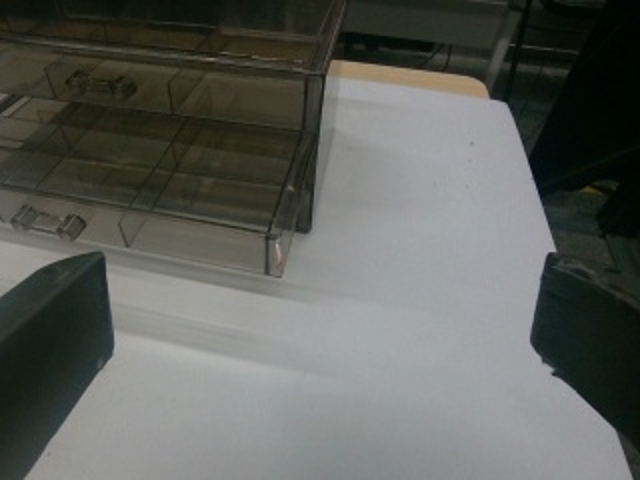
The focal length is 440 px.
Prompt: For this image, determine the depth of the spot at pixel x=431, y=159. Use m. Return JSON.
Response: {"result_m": 0.351}

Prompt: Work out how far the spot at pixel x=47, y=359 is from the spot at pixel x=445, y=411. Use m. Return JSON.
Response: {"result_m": 0.182}

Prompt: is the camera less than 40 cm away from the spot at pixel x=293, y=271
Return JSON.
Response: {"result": true}

